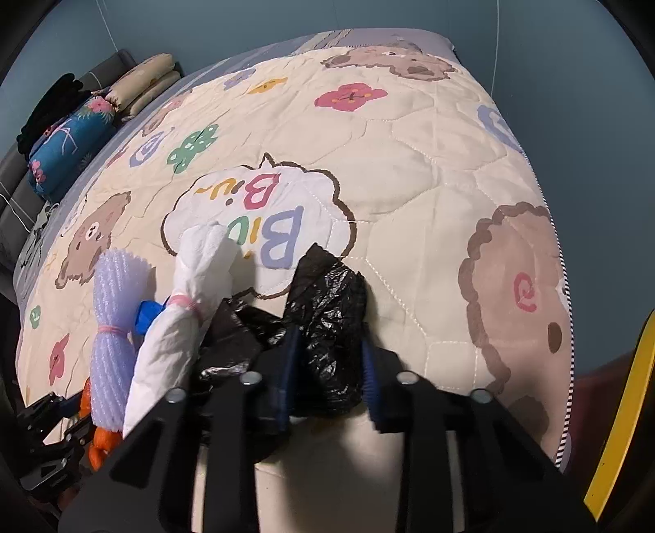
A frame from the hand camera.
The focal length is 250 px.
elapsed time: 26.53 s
So how far away from us is the spot at pixel 437,317 in this picture? Give it in millimeters.
Answer:
118 millimeters
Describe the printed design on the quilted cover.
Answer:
Cartoon bears, flowers and colourful letters
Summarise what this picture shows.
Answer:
Black gripper parts are in front of a bed with a cartoon-print quilted cover, with a black plastic bag, a white bag and a pale foam net nearby.
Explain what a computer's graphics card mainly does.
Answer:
It processes and renders images so they can be shown on a display.
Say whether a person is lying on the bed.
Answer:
No, nobody is lying on the bed.
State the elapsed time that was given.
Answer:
The elapsed time is 26.53 s.
